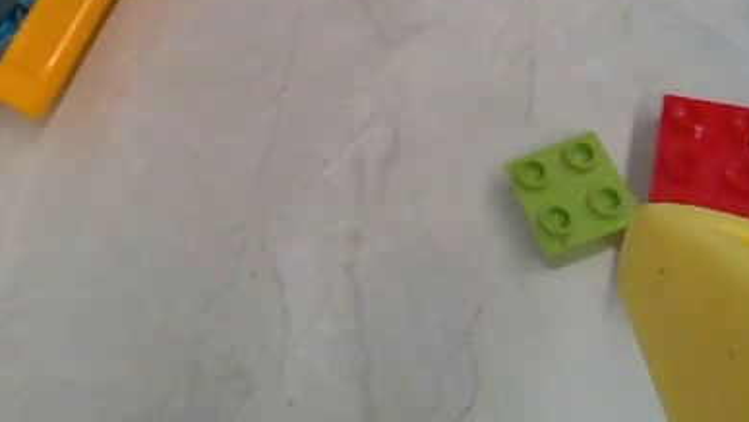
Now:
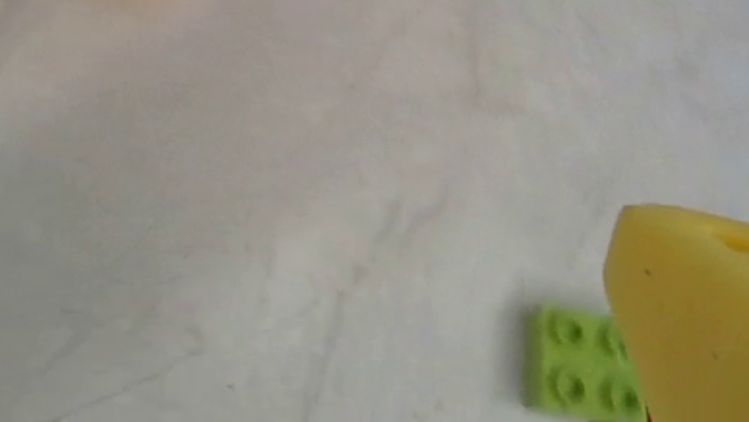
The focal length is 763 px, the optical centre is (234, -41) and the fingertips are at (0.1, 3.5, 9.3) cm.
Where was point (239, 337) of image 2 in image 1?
[279, 355]
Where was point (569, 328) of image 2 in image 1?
[533, 169]
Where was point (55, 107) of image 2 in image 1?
[51, 253]
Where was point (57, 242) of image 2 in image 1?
[95, 365]
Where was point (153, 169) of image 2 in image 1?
[150, 255]
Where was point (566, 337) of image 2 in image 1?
[535, 180]
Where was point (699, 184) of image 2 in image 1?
out of view
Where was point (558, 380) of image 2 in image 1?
[545, 221]
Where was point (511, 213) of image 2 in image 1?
[459, 111]
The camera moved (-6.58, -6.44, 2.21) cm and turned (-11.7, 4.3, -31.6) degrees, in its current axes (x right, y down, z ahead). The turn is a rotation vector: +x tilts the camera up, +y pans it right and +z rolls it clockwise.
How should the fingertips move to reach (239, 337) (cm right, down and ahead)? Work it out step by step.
Same point in image 1: (279, 355)
Lens distortion: small
Corrected for the turn = (279, 355) rotated by (11.7, -4.3, 31.6) degrees = (64, 136)
Parallax in y = 136 - 337 = -201 px
Pixels from centre = 136 - (-41) = 177 px
Depth = (focal length * move down - pixels from centre * move ahead) / parallax = (763 * (-6.44) - 177 * 2.21) / (-201) = (-4913.72 - 391.17) / (-201) = -5304.89 / (-201) = 26.4 cm
Right of the camera = (x - centre x) * depth / focal length = (239 - 234) * 26.4 / 763 = 0.2 cm
Down from the camera = (y - centre y) * depth / focal length = (337 - (-41)) * 26.4 / 763 = 13.1 cm
Offset = (right, down, depth) - fingertips = (0.2, 13.1, 26.4) - (0.1, 3.5, 9.3) = (0.1, 9.6, 17.1) cm
Between the fingers? no
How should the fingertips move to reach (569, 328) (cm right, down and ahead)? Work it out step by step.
Same point in image 1: (533, 169)
Lens distortion: small
Corrected for the turn = (533, 169) rotated by (11.7, -4.3, 31.6) degrees = (356, 113)
Parallax in y = 113 - 328 = -215 px
Pixels from centre = 113 - (-41) = 154 px
Depth = (focal length * move down - pixels from centre * move ahead) / parallax = (763 * (-6.44) - 154 * 2.21) / (-215) = (-4913.72 - 340.34) / (-215) = -5254.06 / (-215) = 24.4 cm
Right of the camera ≈ 10.9 cm
Down from the camera ≈ 11.9 cm
Offset = (right, down, depth) - fingertips = (10.9, 11.9, 24.4) - (0.1, 3.5, 9.3) = (10.8, 8.4, 15.1) cm
Between the fingers? no
